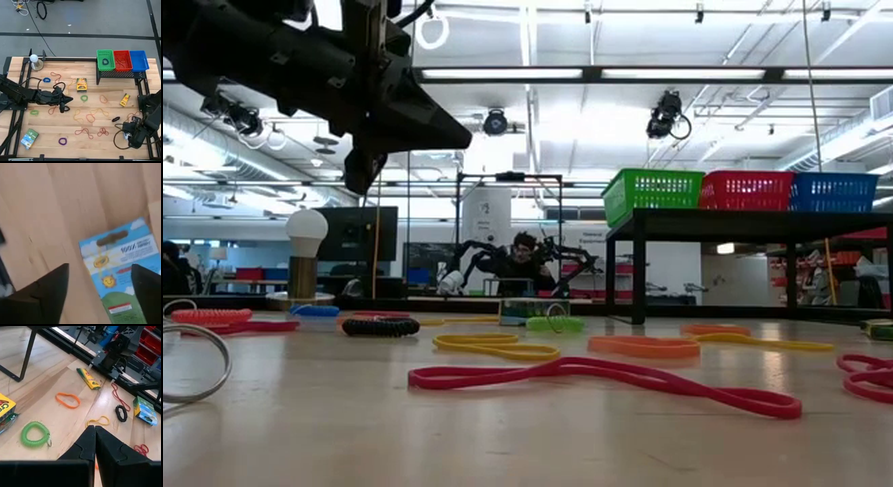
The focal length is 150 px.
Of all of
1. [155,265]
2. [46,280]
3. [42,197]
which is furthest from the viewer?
[42,197]

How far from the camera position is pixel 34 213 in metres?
0.175

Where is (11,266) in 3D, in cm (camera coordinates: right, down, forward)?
(-9.5, 3.2, 20.3)

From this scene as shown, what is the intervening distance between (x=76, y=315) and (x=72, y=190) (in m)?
0.165

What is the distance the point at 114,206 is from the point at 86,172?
46mm

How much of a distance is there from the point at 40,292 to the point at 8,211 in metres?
0.151

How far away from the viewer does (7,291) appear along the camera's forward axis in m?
0.209

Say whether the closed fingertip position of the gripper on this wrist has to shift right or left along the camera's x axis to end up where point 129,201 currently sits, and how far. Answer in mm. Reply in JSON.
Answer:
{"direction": "right", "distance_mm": 34}

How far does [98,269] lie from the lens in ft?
0.486

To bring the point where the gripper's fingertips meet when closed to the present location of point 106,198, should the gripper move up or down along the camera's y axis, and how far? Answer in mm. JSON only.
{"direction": "up", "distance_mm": 67}

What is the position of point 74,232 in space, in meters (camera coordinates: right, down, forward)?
(-0.006, -0.013, 0.170)

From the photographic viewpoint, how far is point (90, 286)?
184 mm

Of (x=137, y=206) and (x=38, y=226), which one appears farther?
(x=38, y=226)

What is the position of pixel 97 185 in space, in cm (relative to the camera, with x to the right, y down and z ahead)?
(1.8, -6.1, 15.1)

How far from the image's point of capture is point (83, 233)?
16.8 cm

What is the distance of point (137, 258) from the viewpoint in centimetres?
13.6

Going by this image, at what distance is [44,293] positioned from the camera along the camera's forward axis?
0.206ft

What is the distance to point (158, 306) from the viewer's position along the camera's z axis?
0.069 metres

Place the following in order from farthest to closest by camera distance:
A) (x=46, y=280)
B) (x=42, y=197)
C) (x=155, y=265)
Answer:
(x=42, y=197)
(x=155, y=265)
(x=46, y=280)

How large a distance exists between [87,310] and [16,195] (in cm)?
17.1

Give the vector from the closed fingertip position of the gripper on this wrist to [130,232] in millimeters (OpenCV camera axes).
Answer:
(31, -30, 29)

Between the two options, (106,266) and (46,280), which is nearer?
(46,280)

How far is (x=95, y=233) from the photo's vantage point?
0.541 feet

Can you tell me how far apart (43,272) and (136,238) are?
125 millimetres

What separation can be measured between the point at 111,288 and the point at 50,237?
92mm

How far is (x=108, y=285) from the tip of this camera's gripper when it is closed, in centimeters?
5.0
